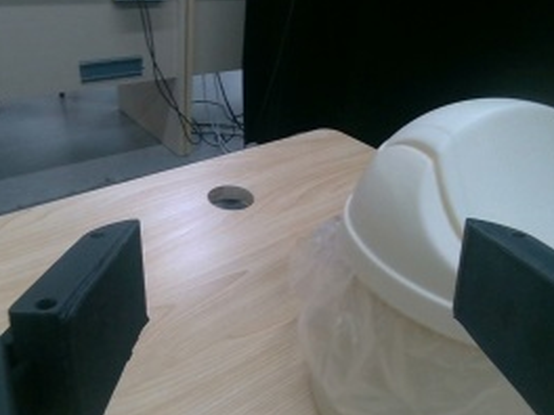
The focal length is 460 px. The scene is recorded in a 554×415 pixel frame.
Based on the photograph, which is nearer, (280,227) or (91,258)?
(91,258)

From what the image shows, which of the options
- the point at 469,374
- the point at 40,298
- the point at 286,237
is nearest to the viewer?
the point at 40,298

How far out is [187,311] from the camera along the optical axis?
344mm

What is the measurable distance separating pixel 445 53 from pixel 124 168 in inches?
46.78

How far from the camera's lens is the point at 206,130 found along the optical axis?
2.038m

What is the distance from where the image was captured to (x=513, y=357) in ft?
0.276

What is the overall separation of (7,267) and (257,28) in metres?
1.351

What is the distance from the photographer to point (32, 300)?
6.5 cm

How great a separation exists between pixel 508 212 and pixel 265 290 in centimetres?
22.4

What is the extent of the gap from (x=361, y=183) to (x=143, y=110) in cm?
194.8

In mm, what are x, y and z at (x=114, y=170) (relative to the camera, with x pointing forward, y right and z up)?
(1722, -626, 141)

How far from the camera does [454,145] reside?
0.190 meters

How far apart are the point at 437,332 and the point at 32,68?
1.492 m

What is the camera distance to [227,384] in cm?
29.4

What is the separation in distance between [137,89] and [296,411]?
76.55 inches

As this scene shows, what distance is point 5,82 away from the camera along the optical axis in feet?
4.329

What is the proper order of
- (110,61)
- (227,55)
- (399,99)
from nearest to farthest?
1. (399,99)
2. (110,61)
3. (227,55)

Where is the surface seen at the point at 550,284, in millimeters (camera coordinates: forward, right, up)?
(75, 44, -12)

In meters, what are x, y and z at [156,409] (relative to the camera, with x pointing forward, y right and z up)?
(0.271, -0.074, -0.124)

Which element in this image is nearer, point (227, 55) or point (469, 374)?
point (469, 374)

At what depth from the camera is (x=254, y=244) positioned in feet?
1.406

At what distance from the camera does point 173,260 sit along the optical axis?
0.391m

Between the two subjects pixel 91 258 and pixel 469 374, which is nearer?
pixel 91 258
